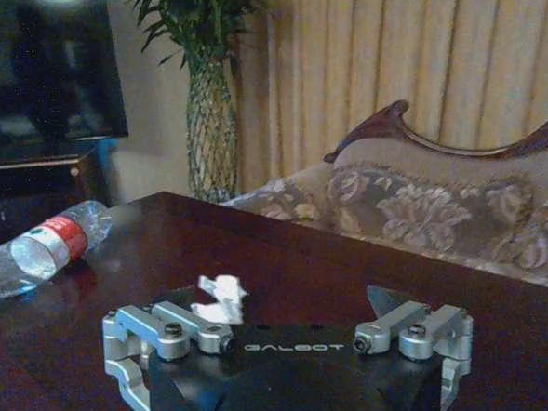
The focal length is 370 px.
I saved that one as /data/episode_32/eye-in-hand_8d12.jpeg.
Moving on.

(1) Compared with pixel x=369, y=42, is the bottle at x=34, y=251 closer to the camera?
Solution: Yes.
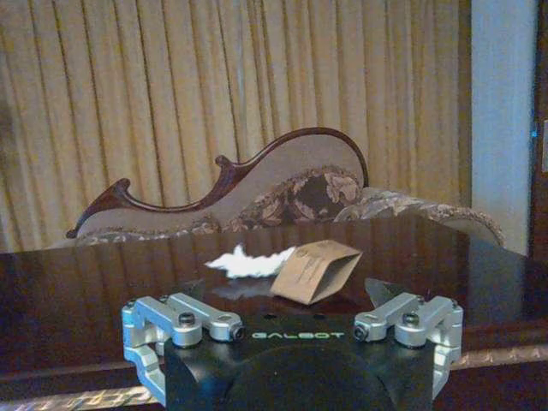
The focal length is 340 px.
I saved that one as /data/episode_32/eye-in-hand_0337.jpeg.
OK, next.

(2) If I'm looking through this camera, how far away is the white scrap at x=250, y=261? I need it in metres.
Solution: Somewhere near 0.45 meters.
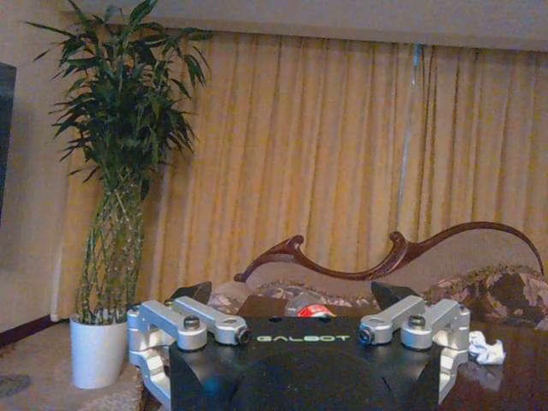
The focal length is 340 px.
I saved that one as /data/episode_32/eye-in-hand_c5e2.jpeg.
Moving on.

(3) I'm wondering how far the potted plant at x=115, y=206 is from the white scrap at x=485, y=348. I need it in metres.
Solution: Estimated: 1.80 meters.
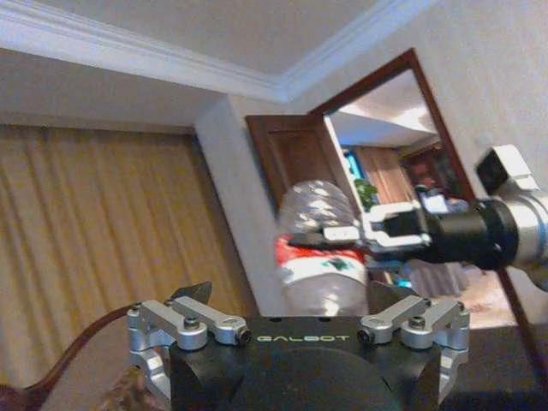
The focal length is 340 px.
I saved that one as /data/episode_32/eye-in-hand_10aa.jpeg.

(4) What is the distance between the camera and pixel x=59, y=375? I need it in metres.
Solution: Pixel x=59, y=375 sits about 1.36 meters away.
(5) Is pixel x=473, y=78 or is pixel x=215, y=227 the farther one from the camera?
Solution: Pixel x=215, y=227 is farther.
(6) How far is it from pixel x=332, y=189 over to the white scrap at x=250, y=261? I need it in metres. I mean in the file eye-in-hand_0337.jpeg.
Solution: I get 1.22 meters.
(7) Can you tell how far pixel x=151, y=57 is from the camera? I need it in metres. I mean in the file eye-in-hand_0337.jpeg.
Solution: 2.23 meters or so.
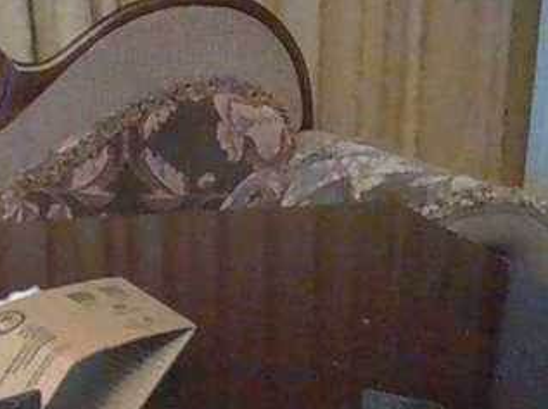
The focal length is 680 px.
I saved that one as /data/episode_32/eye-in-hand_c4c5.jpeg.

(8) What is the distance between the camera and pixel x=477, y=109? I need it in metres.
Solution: 2.53 meters.
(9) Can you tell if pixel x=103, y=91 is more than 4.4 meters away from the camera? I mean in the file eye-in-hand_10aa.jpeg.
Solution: No.
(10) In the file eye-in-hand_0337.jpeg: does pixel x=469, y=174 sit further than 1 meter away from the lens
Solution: Yes.
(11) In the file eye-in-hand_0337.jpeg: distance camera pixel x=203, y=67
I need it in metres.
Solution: About 2.25 meters from the camera.
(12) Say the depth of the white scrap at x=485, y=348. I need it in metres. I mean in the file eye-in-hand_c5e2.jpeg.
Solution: I'd say 0.50 meters.
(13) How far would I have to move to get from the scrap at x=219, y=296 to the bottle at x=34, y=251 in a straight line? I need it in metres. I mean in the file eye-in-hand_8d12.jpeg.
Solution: About 0.24 meters apart.
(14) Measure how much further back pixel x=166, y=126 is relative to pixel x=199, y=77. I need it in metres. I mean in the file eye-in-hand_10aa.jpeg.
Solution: Pixel x=166, y=126 is 0.42 meters farther back.
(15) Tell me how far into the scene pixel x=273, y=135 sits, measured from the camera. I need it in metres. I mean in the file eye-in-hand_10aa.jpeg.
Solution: 2.33 meters from the camera.
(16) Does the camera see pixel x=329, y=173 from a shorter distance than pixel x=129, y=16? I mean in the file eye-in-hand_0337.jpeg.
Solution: Yes.
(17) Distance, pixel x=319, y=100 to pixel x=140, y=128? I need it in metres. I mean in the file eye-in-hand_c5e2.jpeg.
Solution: approx 1.29 meters
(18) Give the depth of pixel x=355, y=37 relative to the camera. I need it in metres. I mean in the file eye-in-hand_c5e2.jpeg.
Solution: The depth is 2.37 meters.
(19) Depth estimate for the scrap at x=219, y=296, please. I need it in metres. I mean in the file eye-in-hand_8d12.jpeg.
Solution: Somewhere near 0.34 meters.
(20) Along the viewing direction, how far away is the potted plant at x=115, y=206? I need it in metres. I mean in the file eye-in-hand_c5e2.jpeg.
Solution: 1.83 meters or so.
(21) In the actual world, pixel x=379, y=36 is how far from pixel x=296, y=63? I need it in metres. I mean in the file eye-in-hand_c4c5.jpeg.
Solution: I'd say 0.72 meters.
